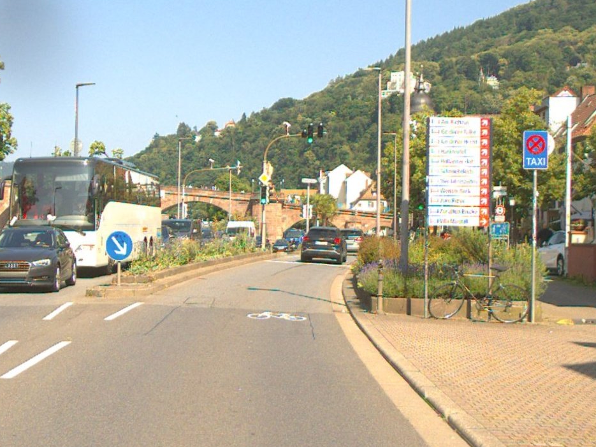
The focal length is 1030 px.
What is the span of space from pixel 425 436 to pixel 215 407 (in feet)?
6.17

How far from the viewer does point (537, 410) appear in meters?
8.49

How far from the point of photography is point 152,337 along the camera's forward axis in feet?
44.7

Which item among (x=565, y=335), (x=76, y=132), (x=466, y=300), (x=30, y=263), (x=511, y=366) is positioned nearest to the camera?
(x=511, y=366)

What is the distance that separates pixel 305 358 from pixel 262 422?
13.2 feet

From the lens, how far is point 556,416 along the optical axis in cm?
835

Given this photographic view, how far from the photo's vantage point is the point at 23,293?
21.7 metres

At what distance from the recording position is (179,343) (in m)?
13.0

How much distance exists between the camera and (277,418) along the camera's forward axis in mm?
8224

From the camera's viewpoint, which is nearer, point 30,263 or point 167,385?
point 167,385

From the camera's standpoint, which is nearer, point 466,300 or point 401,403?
point 401,403

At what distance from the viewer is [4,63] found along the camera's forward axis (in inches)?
1412

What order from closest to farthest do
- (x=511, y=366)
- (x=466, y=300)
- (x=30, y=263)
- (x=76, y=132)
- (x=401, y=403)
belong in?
(x=401, y=403), (x=511, y=366), (x=466, y=300), (x=30, y=263), (x=76, y=132)

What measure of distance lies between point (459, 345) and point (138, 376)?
466 cm

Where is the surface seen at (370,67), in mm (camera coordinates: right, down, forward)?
(2639, -5487, 38306)

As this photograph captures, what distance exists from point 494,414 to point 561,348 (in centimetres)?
549

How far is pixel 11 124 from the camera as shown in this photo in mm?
36445

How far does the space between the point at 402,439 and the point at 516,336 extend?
7520 mm

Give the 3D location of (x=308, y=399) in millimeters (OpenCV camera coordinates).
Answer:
(94, 1482, 9151)

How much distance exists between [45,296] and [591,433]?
14.9 metres

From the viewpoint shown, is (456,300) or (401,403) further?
(456,300)

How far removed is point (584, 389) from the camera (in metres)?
9.86

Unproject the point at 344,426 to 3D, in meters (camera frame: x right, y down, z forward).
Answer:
(0.35, 1.48, 7.89)
